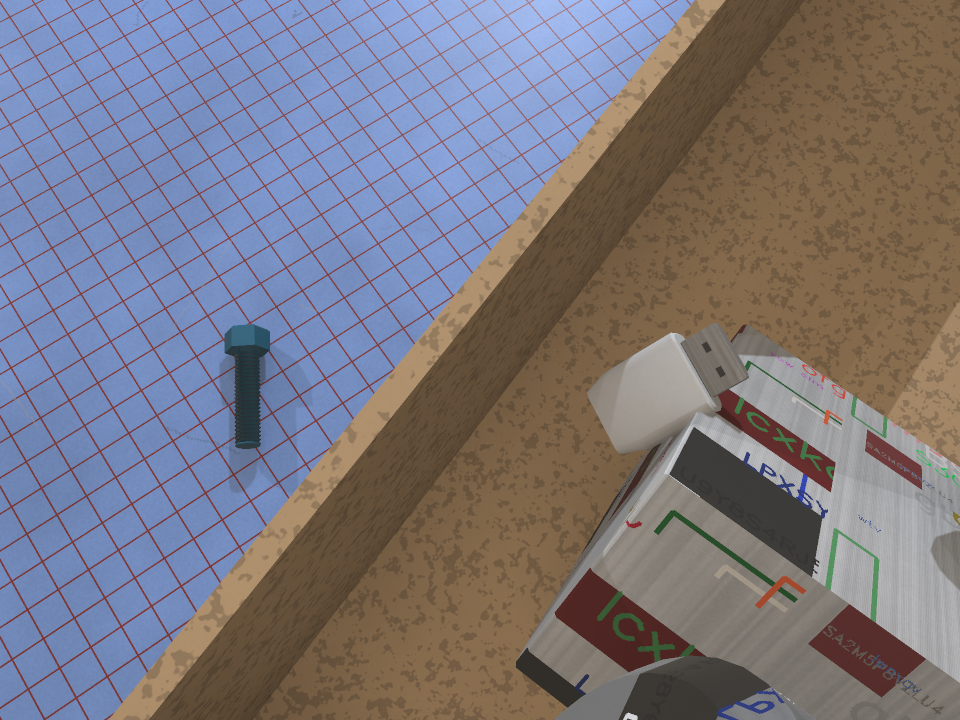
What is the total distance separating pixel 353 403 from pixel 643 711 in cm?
18.0

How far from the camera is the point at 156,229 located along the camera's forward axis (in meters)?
0.31

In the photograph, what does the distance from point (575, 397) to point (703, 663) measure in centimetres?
16.5

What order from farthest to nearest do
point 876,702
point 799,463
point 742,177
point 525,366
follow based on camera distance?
1. point 742,177
2. point 525,366
3. point 799,463
4. point 876,702

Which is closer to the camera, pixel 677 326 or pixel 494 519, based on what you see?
pixel 494 519

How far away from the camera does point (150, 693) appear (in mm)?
155

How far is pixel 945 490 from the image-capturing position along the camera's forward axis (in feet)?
0.75

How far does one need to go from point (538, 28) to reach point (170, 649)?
262mm

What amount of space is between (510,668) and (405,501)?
61 millimetres

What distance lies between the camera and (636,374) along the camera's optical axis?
0.682 feet

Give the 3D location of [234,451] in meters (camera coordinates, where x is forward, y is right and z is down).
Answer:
(0.289, -0.077, 0.029)

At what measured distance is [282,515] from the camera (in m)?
0.17

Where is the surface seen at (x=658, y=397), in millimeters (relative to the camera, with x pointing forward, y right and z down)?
(205, 40, 8)

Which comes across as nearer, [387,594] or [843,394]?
[843,394]

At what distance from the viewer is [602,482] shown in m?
0.29

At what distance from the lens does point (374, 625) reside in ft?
0.89

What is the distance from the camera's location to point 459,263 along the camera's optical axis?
0.31m
